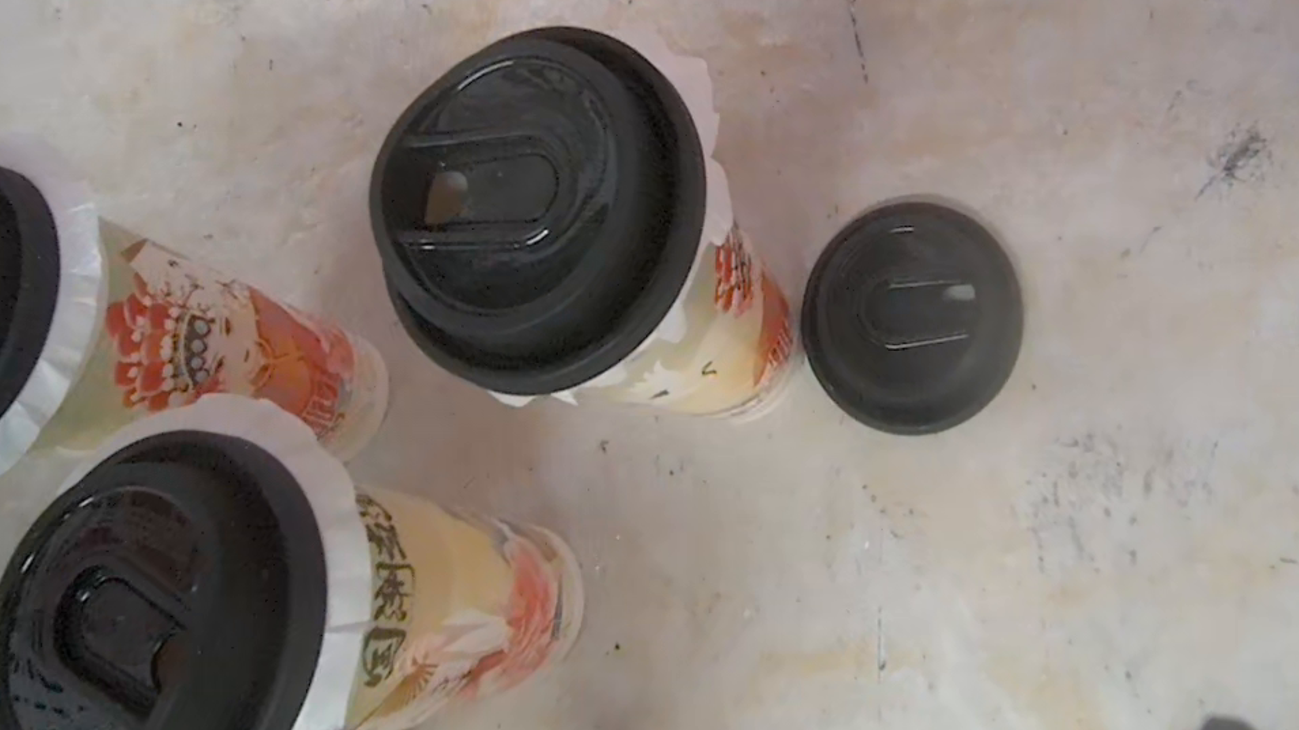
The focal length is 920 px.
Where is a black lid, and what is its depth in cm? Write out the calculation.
Location: (916, 288)
Edges: (912, 201), (912, 434)
Apparent size = 434 - 201 = 233 px
Actual size ≈ 8.9 cm
Distance = focal length * actual size / apparent size = 920 * 8.9 / 233 = 35.1 cm
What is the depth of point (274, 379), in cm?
36.7
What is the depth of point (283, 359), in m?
0.37
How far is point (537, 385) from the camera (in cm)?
22.5
